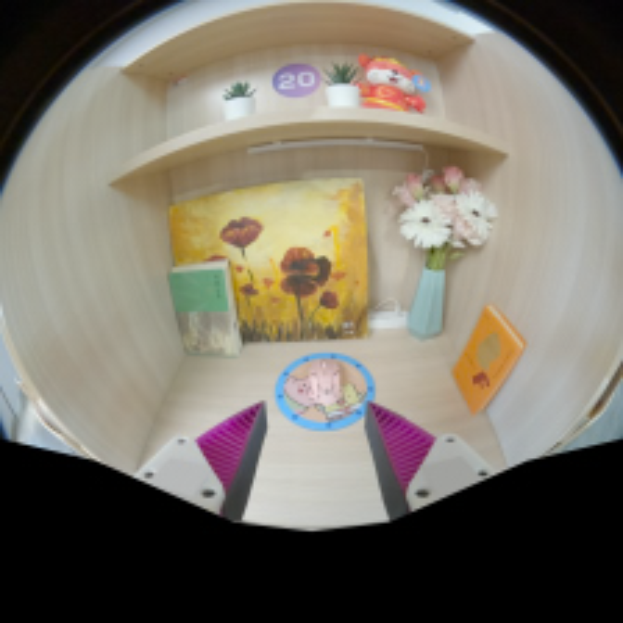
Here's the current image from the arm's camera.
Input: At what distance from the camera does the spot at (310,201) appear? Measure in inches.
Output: I'd estimate 19.8 inches.
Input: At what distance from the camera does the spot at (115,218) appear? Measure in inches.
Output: I'd estimate 13.2 inches.
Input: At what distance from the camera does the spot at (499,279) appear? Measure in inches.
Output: I'd estimate 14.4 inches.
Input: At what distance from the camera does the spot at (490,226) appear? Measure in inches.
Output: I'd estimate 14.3 inches.
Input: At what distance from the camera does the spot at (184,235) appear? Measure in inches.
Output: I'd estimate 21.6 inches.
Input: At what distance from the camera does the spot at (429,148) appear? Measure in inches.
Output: I'd estimate 17.8 inches.
